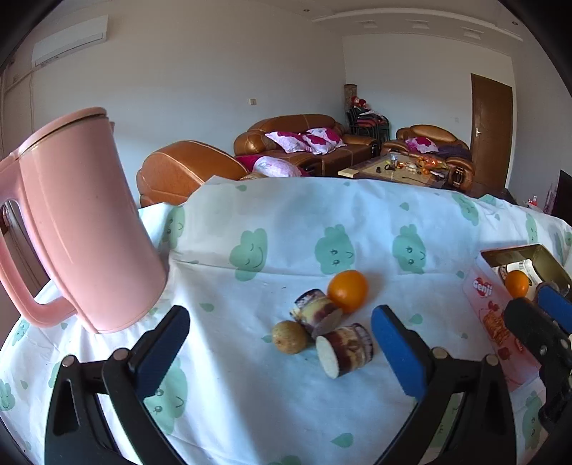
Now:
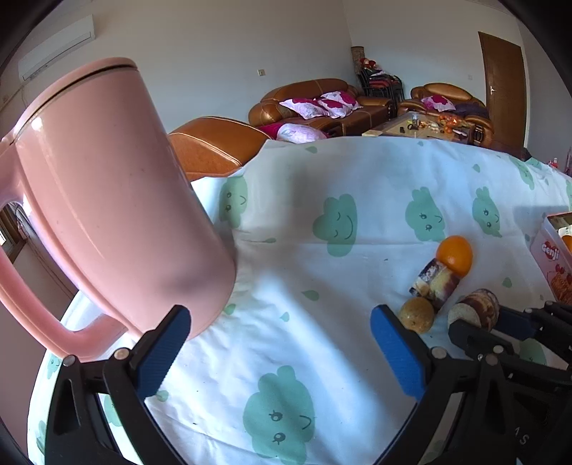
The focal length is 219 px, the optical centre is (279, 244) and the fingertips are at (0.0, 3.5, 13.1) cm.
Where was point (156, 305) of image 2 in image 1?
[101, 299]
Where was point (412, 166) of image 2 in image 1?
[331, 205]
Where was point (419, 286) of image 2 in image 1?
[296, 311]
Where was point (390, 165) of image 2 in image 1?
[310, 203]
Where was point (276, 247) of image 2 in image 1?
[196, 267]
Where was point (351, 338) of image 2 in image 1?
[226, 345]
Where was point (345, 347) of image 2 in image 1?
[219, 351]
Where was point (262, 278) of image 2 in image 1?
[179, 290]
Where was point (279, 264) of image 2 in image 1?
[193, 281]
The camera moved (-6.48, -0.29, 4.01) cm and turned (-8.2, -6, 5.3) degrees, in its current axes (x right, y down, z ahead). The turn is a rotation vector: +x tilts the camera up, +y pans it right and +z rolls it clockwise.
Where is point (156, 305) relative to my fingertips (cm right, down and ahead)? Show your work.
Match in image 1: (101, 299)
Lens distortion: too large to triangulate
Depth by eye ≈ 13.8 cm
Right of the camera ≈ -9.0 cm
Down from the camera ≈ 4.4 cm
From the fingertips = (right, down, depth) − fingertips = (-9.0, 4.4, 13.8) − (0.0, 3.5, 13.1) = (-9.0, 0.9, 0.7) cm
Between the fingers? no
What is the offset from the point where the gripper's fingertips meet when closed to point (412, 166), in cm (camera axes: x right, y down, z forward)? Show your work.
Match in image 1: (331, 205)
Lens distortion: too large to triangulate
Depth by eye ≈ 20.1 cm
Right of the camera ≈ 14.8 cm
Down from the camera ≈ -8.7 cm
From the fingertips = (right, down, depth) − fingertips = (14.8, -8.7, 20.1) − (0.0, 3.5, 13.1) = (14.8, -12.2, 7.0) cm
Between the fingers? no
